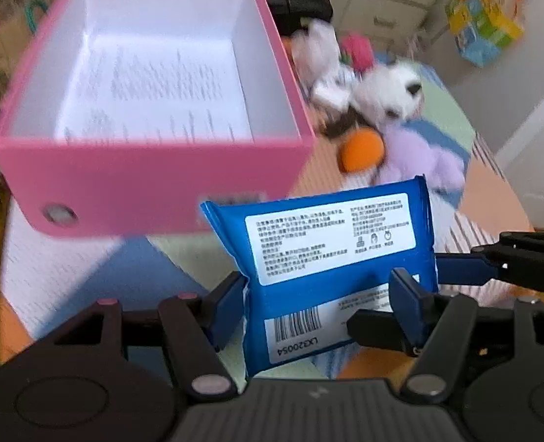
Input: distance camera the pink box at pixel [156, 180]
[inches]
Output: 8.5
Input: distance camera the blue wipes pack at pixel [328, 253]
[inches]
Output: 6.2
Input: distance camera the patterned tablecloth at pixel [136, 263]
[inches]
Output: 10.3
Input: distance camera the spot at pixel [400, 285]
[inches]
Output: 4.8
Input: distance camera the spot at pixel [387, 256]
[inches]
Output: 6.5
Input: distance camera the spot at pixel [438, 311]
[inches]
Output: 3.9
